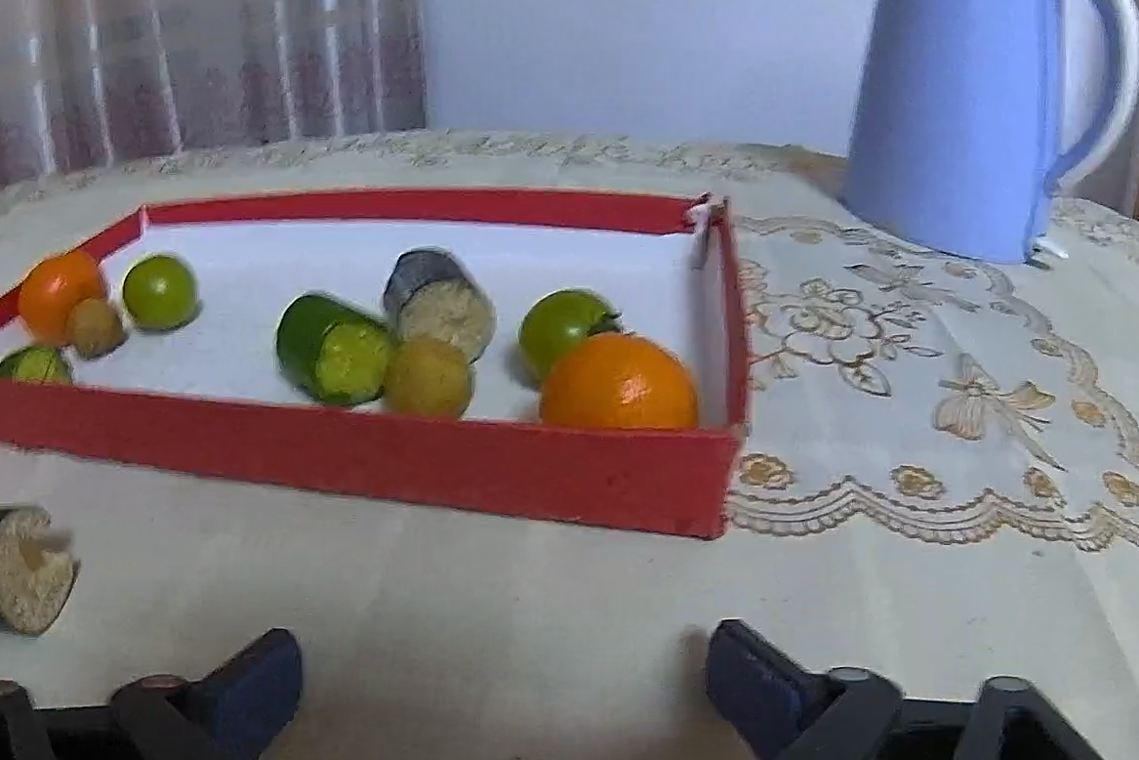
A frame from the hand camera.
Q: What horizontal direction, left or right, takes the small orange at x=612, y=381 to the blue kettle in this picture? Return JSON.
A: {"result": "right"}
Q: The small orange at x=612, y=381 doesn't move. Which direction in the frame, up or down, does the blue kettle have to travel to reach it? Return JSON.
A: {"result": "down"}
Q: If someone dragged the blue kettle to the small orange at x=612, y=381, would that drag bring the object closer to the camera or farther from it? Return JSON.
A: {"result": "closer"}
